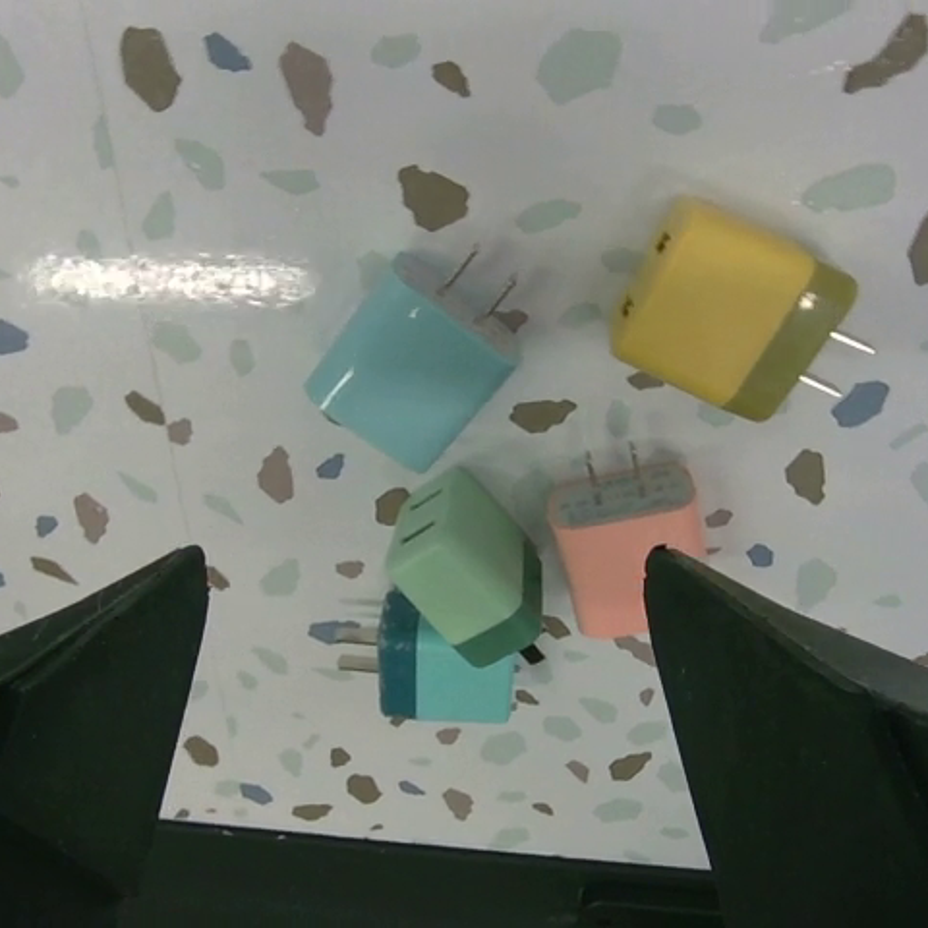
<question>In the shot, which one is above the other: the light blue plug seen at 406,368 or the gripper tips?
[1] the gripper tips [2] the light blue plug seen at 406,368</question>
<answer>[2] the light blue plug seen at 406,368</answer>
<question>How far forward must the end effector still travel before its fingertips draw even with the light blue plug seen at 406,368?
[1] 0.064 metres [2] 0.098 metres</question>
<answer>[1] 0.064 metres</answer>
